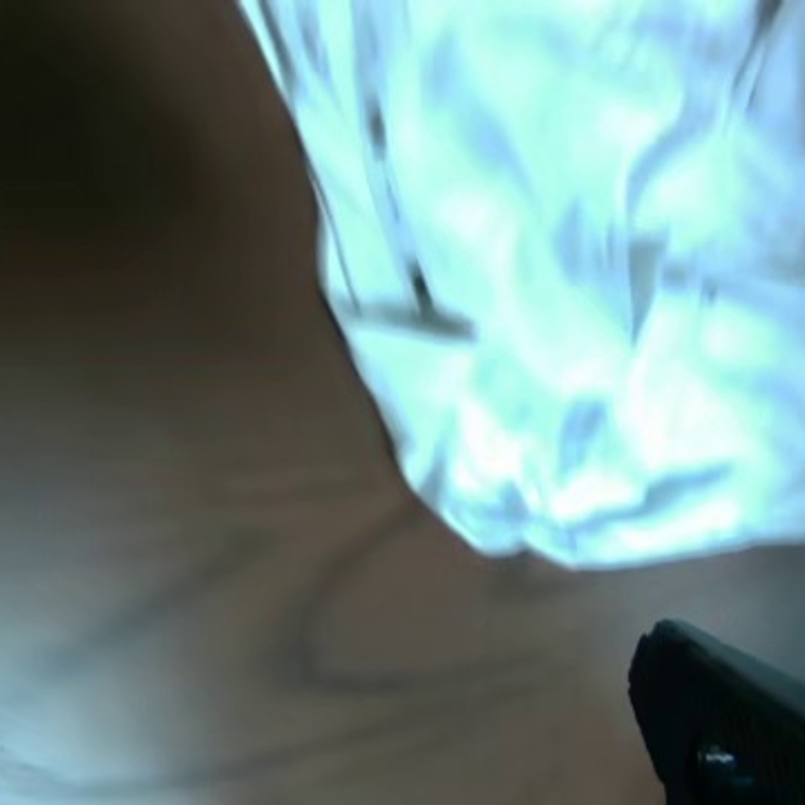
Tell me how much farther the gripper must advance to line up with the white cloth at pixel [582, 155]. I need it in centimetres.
23.7 cm
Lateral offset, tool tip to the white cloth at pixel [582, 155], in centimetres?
right 11.6 cm
